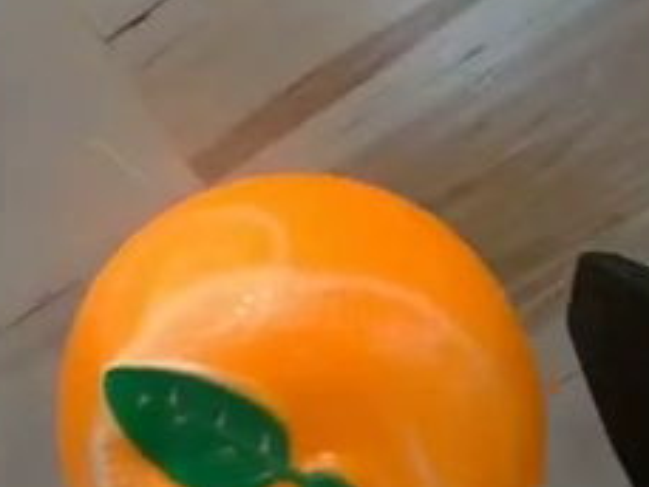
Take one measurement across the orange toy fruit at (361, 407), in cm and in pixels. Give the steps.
Physical size ≈ 4.5 cm
Opposite edges: (58, 407), (542, 407)
Apparent size = 542 - 58 = 484 px
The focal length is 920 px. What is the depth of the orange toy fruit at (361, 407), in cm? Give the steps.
Depth = focal length × physical size / apparent size = 920 × 4.5 / 484 = 8.6 cm
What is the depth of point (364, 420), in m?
0.080
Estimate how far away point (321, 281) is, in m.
0.081
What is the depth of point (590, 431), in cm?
12.5
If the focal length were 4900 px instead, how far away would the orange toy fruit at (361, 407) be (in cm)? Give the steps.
Depth = focal length × physical size / apparent size = 4900 × 4.5 / 484 = 45.6 cm
